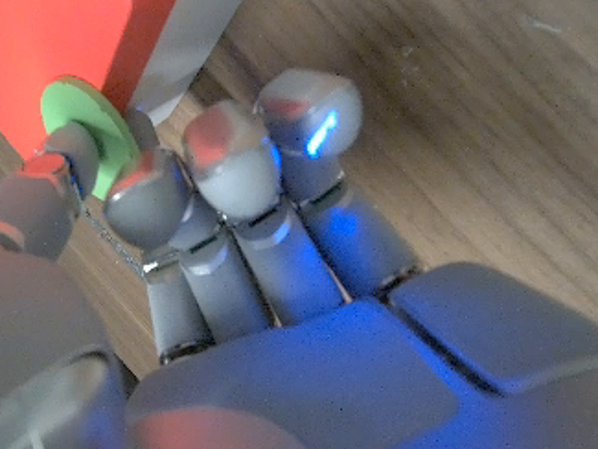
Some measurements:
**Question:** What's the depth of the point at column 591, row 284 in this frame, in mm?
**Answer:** 162

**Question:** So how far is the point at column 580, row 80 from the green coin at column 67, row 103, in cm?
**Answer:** 14

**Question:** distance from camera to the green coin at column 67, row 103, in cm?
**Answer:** 11

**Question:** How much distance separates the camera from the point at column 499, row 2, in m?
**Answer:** 0.13

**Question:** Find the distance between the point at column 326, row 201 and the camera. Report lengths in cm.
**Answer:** 10

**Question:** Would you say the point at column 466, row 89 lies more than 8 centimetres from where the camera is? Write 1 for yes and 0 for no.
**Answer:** 1

